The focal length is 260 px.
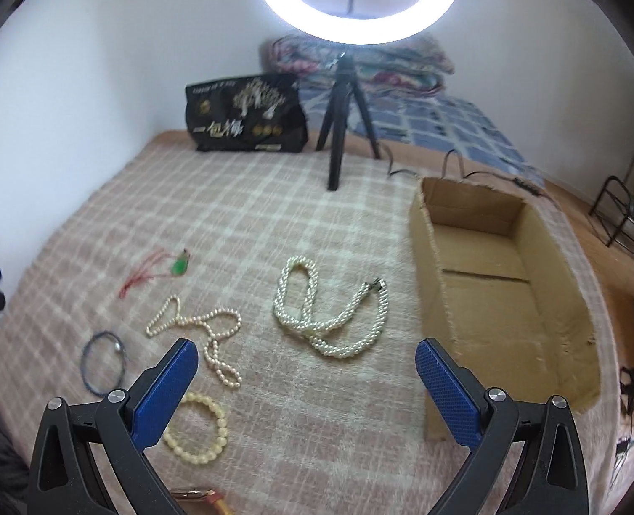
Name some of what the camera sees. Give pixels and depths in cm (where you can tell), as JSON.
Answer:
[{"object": "cream beaded bracelet", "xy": [199, 429]}, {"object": "pink plaid blanket", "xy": [270, 204], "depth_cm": 33.1}, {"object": "thin pearl strand", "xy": [203, 324]}, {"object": "open cardboard box", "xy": [561, 305]}, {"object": "thick twisted pearl necklace", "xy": [309, 328]}]

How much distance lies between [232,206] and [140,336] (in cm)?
20.2

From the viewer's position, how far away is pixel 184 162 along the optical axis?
43.1 centimetres

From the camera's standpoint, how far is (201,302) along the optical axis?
9.03 inches

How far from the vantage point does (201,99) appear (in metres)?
0.391

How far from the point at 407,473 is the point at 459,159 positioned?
1.730 ft

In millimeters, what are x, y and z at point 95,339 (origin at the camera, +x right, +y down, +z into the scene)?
(-236, 86, 190)

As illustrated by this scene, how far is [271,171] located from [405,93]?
83.7cm

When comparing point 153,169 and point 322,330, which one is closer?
point 322,330

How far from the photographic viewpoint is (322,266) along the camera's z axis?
259 mm

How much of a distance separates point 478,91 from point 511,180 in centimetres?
114.0

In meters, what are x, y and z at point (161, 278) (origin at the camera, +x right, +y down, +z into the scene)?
(-0.170, 0.023, 0.247)

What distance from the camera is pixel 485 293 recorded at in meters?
0.228

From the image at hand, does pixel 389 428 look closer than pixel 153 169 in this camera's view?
Yes

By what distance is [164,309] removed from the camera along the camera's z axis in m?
0.221

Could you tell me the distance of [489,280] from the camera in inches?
9.39

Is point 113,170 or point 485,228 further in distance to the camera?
point 113,170

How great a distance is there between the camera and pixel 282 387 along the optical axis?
0.178m
